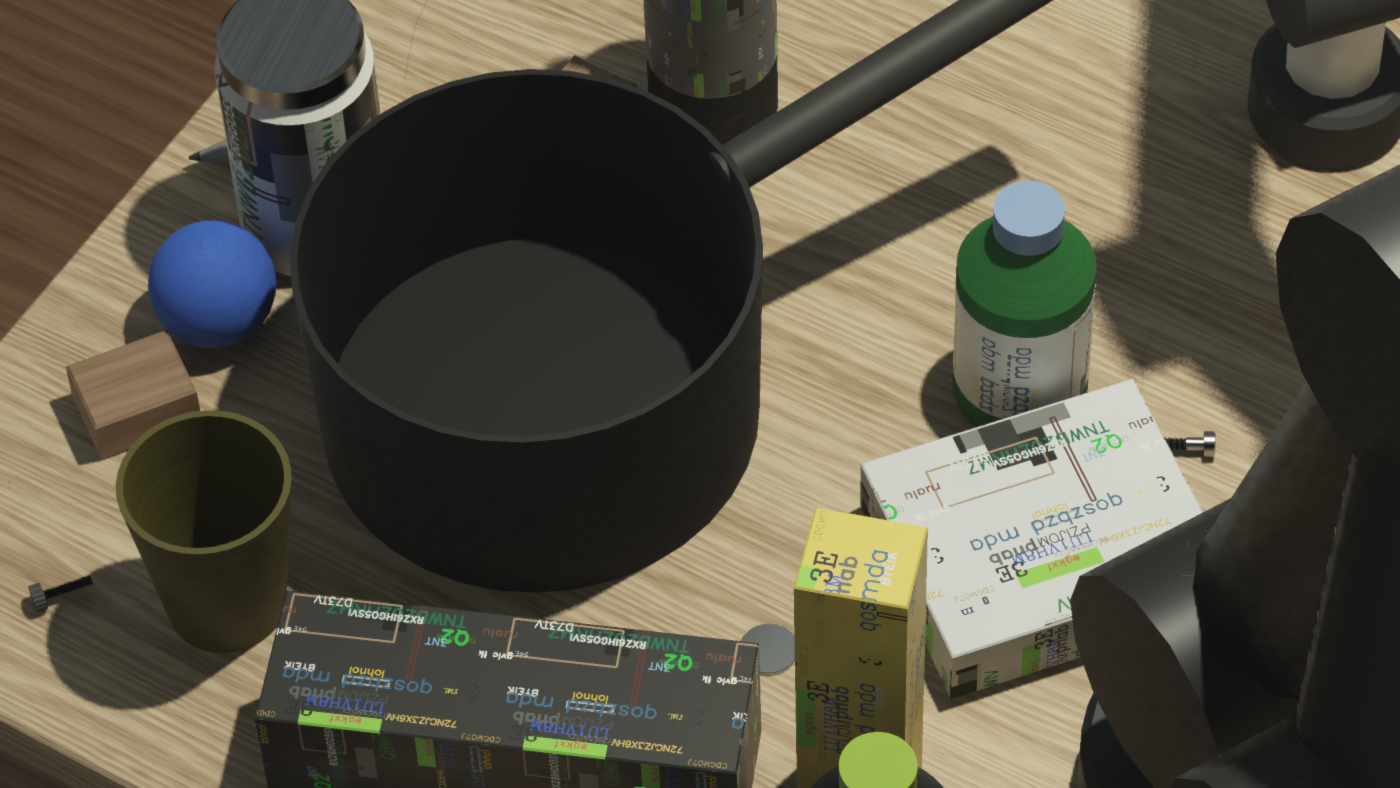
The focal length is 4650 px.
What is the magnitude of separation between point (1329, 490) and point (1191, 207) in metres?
0.51

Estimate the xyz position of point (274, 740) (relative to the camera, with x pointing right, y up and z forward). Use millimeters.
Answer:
(-173, -141, 1896)

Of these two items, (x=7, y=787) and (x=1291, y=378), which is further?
(x=7, y=787)

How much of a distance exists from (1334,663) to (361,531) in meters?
0.59

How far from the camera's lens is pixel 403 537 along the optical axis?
2.00m

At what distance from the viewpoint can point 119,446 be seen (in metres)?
2.04

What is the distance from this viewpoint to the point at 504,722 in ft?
6.17

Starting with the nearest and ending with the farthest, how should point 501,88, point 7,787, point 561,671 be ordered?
point 561,671 < point 501,88 < point 7,787

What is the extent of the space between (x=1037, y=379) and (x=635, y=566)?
191 millimetres

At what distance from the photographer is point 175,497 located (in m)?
1.98

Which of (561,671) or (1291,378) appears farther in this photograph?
(1291,378)

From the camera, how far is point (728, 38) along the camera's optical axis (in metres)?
2.08

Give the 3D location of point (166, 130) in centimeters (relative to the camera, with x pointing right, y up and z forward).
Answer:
(-35.4, 17.5, 308.6)

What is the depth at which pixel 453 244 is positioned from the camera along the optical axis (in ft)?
6.89

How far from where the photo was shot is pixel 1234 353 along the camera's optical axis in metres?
2.07

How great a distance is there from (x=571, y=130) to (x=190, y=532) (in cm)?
24.5

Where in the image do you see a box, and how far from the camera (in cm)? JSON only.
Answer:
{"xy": [858, 637], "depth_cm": 180.2}

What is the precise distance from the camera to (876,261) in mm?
2103
